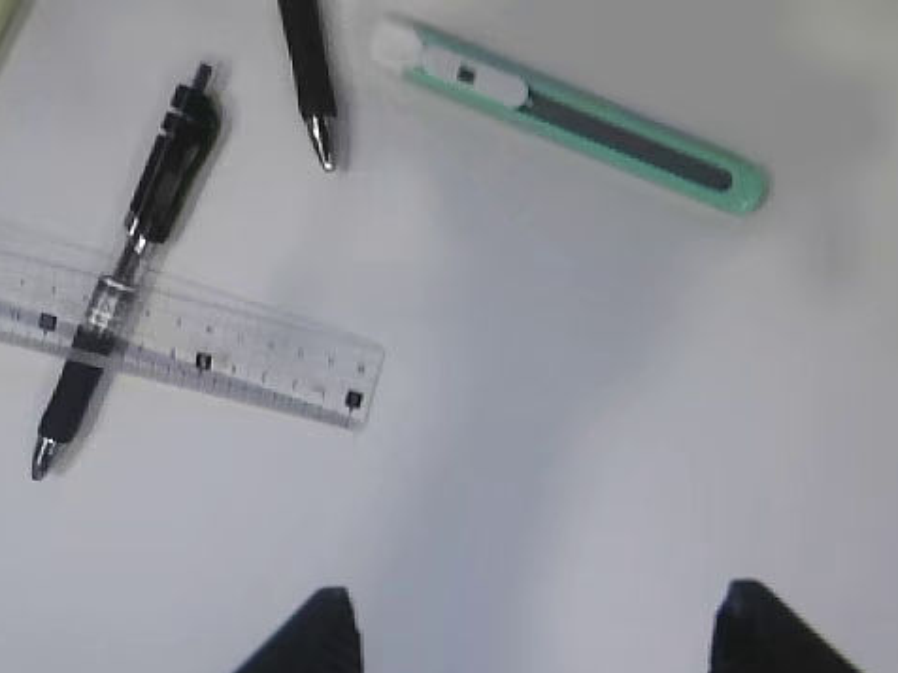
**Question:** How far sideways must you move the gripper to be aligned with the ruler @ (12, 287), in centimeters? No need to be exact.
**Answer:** left 17 centimeters

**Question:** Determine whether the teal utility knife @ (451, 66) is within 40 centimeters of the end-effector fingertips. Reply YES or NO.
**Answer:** YES

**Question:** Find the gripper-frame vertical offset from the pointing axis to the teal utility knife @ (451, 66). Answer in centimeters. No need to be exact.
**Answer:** up 5 centimeters

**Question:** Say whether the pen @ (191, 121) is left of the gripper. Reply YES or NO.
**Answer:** YES

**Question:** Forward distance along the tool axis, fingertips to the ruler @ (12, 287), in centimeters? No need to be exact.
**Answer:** approximately 21 centimeters

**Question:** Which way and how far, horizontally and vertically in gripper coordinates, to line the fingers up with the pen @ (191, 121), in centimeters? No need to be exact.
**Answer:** left 10 centimeters / up 4 centimeters

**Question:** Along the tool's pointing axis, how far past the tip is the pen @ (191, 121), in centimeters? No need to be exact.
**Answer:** approximately 21 centimeters

